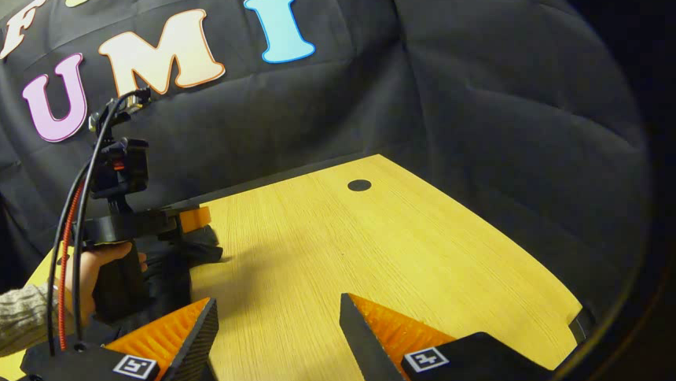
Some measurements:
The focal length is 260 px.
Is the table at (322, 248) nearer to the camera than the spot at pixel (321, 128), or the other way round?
table at (322, 248)

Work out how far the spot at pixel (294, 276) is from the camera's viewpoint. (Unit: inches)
14.1

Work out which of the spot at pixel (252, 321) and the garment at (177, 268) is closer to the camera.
spot at pixel (252, 321)

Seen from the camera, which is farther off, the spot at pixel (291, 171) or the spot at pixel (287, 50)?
spot at pixel (291, 171)

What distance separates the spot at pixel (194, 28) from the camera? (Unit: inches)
21.7

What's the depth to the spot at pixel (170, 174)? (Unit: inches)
26.6

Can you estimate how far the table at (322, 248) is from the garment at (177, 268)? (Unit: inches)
9.8

